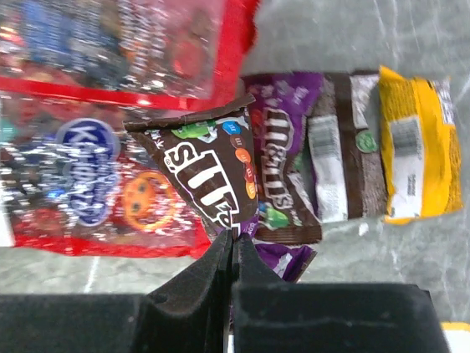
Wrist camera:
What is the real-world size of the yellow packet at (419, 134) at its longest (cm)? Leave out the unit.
10.4
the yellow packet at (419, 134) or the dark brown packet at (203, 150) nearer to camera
dark brown packet
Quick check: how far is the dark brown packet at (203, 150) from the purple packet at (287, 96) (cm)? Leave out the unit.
11.2
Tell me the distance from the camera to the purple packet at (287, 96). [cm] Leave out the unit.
22.9
